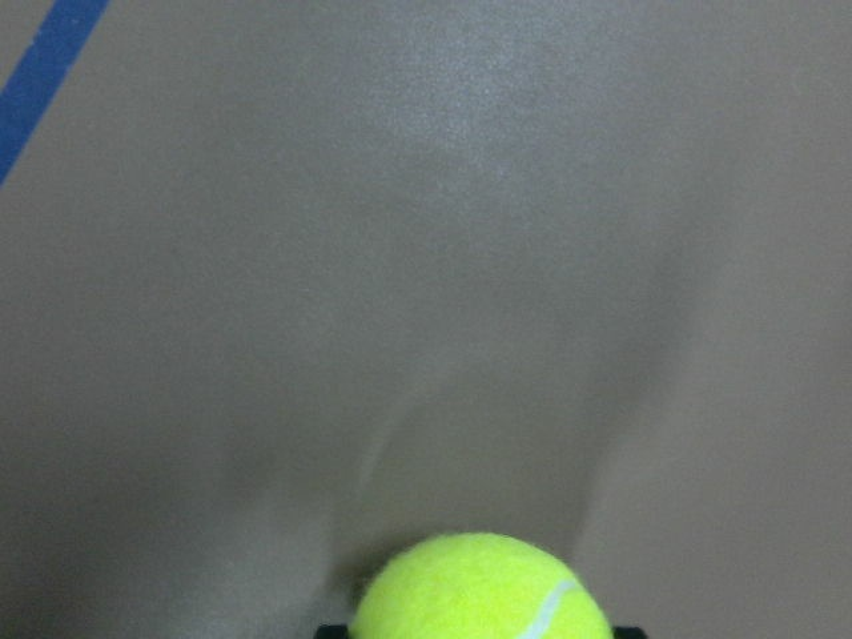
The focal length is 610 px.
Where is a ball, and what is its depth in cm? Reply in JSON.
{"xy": [469, 585], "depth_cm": 13.3}
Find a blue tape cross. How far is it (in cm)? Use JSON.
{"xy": [67, 27], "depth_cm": 15.1}
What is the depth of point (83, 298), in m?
0.15
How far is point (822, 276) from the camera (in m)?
0.21
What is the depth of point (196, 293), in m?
0.16
